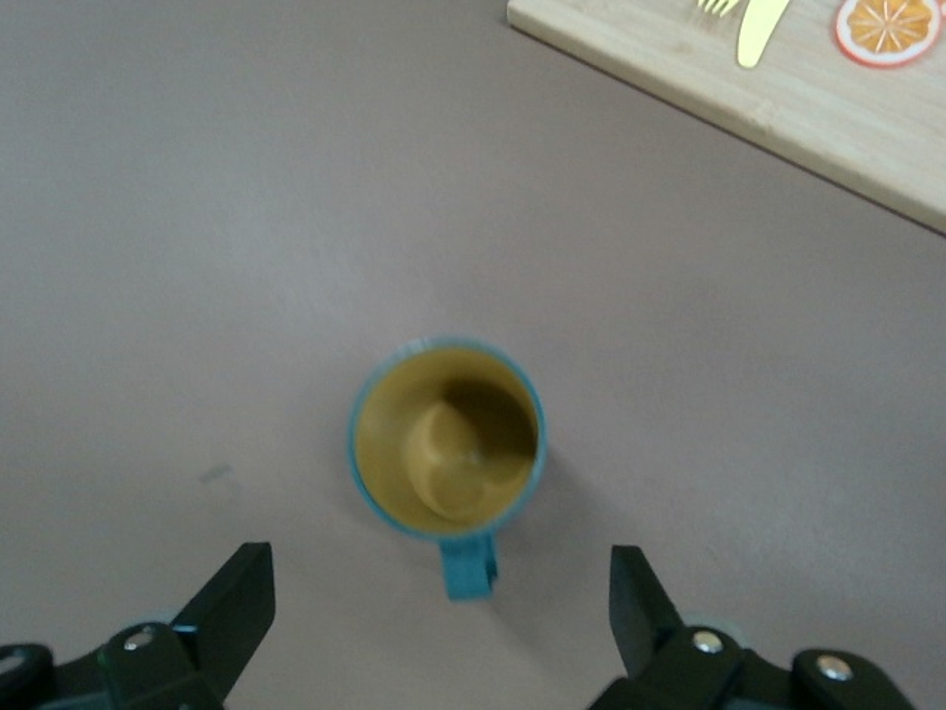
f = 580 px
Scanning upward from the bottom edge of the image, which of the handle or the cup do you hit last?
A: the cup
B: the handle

A

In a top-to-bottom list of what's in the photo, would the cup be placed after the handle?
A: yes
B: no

B

